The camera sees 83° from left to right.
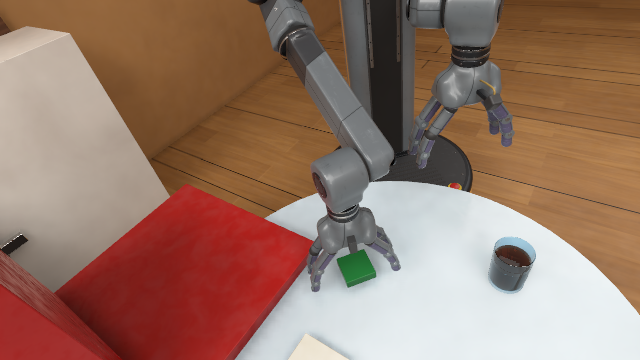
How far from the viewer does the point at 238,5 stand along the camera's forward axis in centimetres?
247.9

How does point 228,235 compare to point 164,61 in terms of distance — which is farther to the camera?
point 164,61

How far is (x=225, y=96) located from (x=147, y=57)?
2.069 ft

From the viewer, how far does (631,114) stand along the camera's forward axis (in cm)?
186.6

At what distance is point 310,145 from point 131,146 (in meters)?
0.925

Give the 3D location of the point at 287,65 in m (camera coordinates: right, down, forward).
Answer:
(-0.266, -0.936, 2.966)

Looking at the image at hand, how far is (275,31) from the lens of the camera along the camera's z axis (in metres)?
0.689

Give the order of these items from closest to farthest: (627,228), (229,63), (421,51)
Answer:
(627,228), (229,63), (421,51)

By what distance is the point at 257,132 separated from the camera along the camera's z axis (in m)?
2.296

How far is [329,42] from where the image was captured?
125.22 inches

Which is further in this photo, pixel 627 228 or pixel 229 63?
pixel 229 63

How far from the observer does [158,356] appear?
28.69 inches

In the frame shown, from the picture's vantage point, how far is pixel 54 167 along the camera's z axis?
140.1 centimetres

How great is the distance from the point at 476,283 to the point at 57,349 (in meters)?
0.727

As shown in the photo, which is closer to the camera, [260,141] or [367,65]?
[367,65]

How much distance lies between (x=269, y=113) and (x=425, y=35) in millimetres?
1507

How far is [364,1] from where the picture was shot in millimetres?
1091

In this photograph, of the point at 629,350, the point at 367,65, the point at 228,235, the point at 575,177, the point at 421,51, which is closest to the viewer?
the point at 629,350

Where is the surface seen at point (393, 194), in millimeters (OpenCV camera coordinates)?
(202, 40, 997)

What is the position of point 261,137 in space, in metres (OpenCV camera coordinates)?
(-0.362, -0.263, 2.247)

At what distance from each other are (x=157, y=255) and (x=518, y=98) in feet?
6.857

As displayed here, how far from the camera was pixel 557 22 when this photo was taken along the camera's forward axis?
9.088 ft

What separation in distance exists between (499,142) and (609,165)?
464 mm
